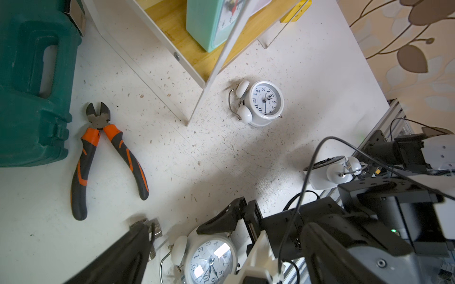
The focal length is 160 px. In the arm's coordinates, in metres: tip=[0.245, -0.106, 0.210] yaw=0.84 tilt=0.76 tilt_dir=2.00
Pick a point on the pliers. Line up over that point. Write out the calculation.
Pliers: at (90, 138)
Spot straight below the gripper: (185, 196)
Error right in the image ≈ -0.139 m
Error up in the image ≈ 0.082 m
Image right, in the arm's axes = (cos(yaw), sin(yaw)) = (cos(0.84), sin(0.84)) = (0.667, 0.745)
Image up, in the arm's axes = (-sin(yaw), cos(yaw)) = (-0.745, 0.667)
Move = error right · image right + error up · image up = -0.139 · (0.667, 0.745) + 0.082 · (-0.745, 0.667) = (-0.154, -0.049) m
Target = tip + move = (0.245, -0.106) + (-0.154, -0.049) = (0.091, -0.155) m
Length of the move = √((-0.154)² + (-0.049)²) = 0.162 m
Already lined up (within 0.02 m)? 0.162 ≥ 0.02, so no
